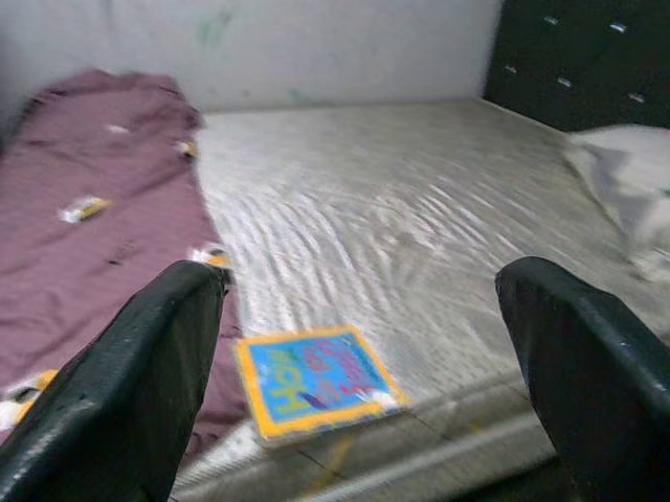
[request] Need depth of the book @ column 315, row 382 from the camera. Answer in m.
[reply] It's 0.518 m away.
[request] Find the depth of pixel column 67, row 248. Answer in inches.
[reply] The camera is 28.8 in from pixel column 67, row 248.
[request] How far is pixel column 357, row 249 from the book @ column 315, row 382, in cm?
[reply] My estimate is 32.7 cm.
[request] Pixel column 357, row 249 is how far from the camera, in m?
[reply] 0.796 m.
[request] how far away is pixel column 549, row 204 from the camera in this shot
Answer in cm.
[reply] 99.3 cm, roughly.
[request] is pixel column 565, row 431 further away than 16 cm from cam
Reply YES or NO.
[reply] NO
